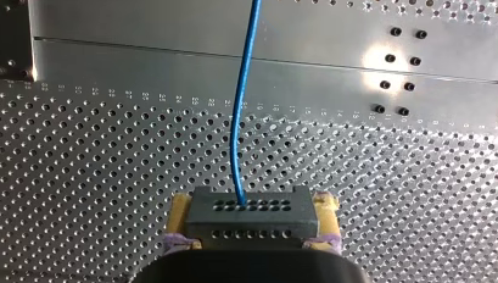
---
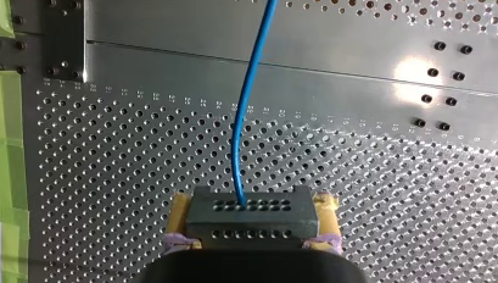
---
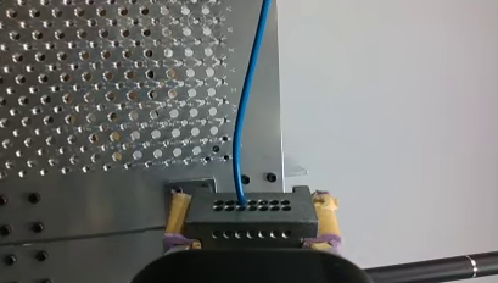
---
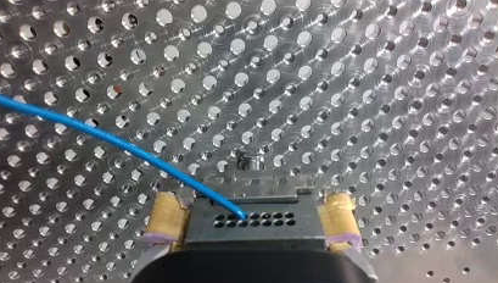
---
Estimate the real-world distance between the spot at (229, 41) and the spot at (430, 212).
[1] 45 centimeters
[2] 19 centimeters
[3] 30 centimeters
[2] 19 centimeters
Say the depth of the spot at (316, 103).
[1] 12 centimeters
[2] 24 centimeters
[2] 24 centimeters
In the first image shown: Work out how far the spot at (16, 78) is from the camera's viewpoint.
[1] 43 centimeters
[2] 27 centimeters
[1] 43 centimeters
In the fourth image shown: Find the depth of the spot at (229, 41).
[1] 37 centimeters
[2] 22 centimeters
[2] 22 centimeters
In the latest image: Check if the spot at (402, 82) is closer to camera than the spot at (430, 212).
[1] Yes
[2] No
[1] Yes
